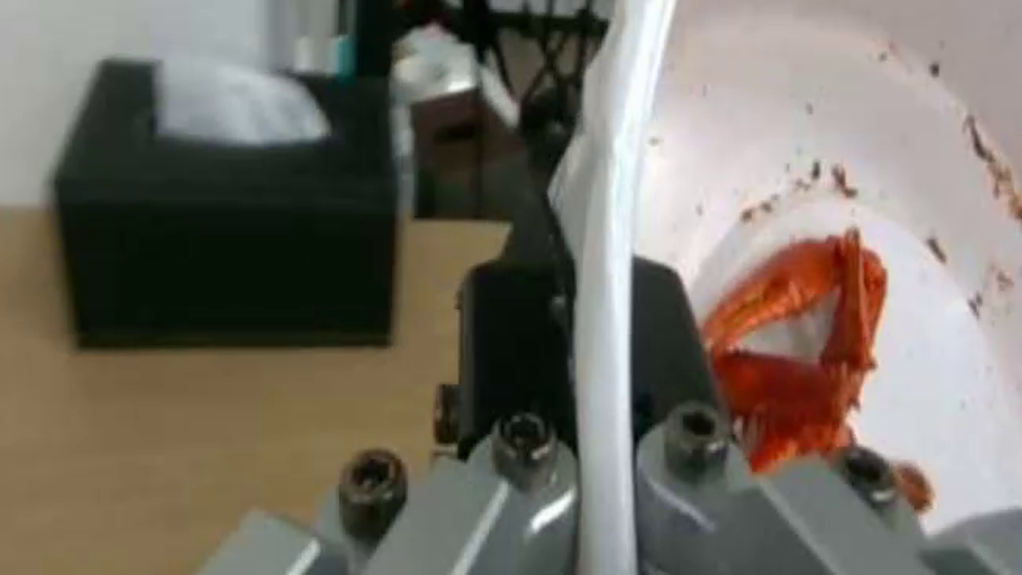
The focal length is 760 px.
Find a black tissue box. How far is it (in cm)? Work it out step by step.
Location: (225, 217)
Endpoints: (53, 204), (396, 204)
Apparent span = 396 - 53 = 343 px
Actual span ≈ 19.3 cm
Distance = focal length × actual span / apparent span = 760 × 19.3 / 343 = 42.8 cm
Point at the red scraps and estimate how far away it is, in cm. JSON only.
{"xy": [797, 392], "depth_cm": 20.1}
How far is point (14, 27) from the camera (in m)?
0.499
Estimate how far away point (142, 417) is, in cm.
45.1
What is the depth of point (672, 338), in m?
0.121
